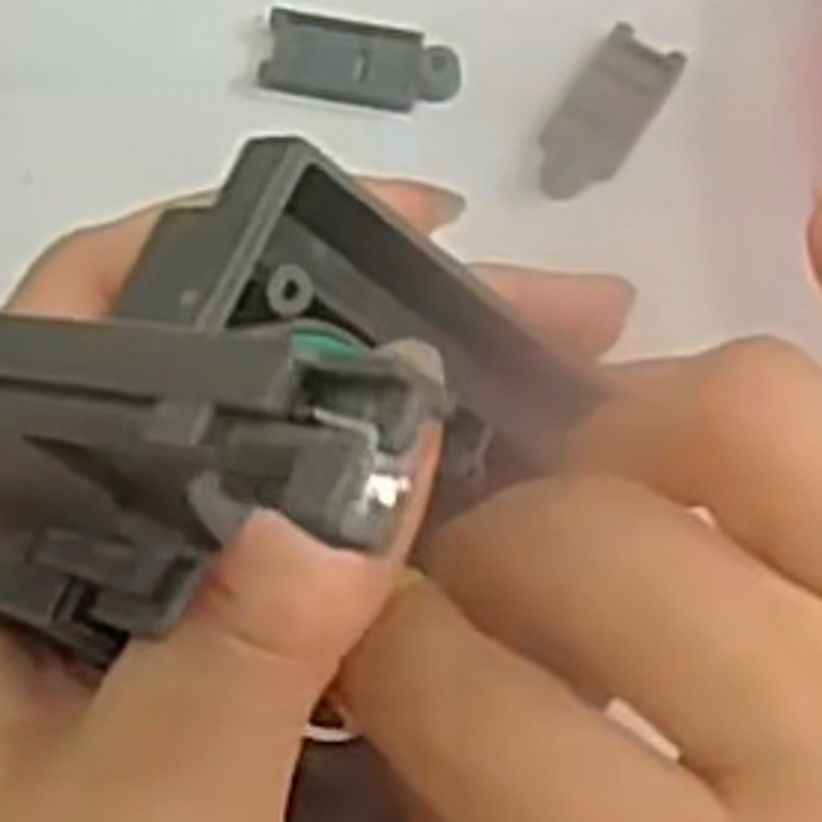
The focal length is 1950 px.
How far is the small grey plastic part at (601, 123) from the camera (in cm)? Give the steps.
Opposite edges: (649, 43), (546, 197)
Physical size ≈ 3.4 cm
Size in pixels = √((649 - 546)² + (197 - 43)²) = 185 px
Depth = focal length × physical size / size in pixels = 1950 × 3.4 / 185 = 35.8 cm
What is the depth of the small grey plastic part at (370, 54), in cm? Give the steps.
Opposite edges: (262, 47), (461, 83)
Physical size ≈ 3.7 cm
Size in pixels = √((461 - 262)² + (83 - 47)²) = 202 px
Depth = focal length × physical size / size in pixels = 1950 × 3.7 / 202 = 35.7 cm
